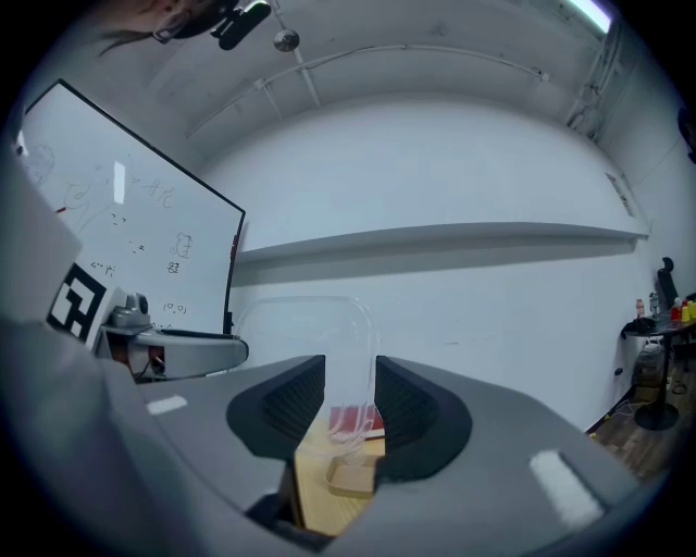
Between pixel (x=382, y=281) and pixel (x=249, y=166), the more distant from the lens is pixel (x=249, y=166).
From the viewpoint of this photo, pixel (x=298, y=346) is 74.7 centimetres away.
The range from the camera to pixel (x=380, y=296) is 73.8 centimetres.
Pixel (x=372, y=140) sits 83.6 centimetres from the camera.
The distance from the camera to pixel (x=476, y=345) comes out to 58.3 centimetres.
